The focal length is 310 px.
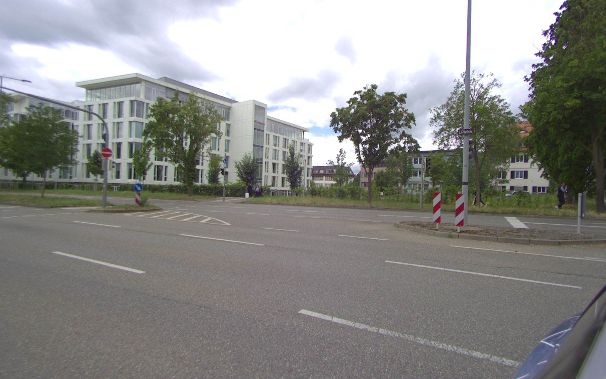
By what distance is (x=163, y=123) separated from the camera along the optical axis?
30.4 meters

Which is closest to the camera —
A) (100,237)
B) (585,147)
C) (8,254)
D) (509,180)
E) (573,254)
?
(8,254)

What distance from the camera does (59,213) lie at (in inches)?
598

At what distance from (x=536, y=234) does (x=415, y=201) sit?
1409 cm

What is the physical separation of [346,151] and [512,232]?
92.7ft

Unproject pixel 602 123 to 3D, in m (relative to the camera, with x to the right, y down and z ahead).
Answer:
(17.73, -3.51, 18.33)

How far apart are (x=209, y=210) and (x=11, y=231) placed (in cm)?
982

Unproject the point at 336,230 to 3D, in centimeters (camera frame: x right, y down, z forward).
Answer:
(125, 142, 1038)

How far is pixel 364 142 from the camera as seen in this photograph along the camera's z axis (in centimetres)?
2274

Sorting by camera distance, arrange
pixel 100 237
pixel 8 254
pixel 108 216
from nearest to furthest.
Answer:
pixel 8 254, pixel 100 237, pixel 108 216

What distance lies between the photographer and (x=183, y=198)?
30.3m

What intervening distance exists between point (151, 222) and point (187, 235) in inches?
154

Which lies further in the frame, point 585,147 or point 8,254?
point 585,147

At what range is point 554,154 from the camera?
77.3 ft

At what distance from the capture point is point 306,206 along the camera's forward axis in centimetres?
2265

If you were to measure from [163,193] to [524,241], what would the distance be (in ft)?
115

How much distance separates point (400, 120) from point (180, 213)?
15.6 meters

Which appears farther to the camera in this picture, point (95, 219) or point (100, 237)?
point (95, 219)

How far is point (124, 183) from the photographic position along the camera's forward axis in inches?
2155

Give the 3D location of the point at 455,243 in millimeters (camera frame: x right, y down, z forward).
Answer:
(4151, 1461, 8309)

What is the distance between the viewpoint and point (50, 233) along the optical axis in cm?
885

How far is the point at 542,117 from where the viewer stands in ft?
60.1
